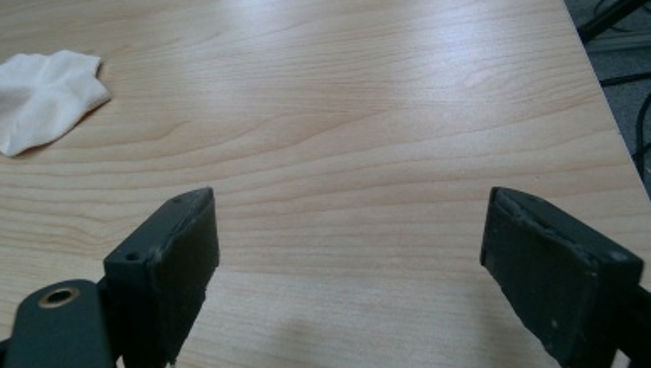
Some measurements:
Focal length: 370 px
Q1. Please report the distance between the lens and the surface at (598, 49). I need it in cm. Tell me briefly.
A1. Its depth is about 117.9 cm.

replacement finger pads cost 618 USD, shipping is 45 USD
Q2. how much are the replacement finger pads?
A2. 618 USD

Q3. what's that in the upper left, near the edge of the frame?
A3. a pale, crumpled piece of fabric

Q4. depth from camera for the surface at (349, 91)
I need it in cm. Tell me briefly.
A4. Depth: 18.7 cm.

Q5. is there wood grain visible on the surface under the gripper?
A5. Yes, it's visible

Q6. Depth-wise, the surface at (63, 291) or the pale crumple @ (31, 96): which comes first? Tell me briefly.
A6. The surface at (63, 291), it seems.

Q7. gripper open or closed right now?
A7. The gripper is open.

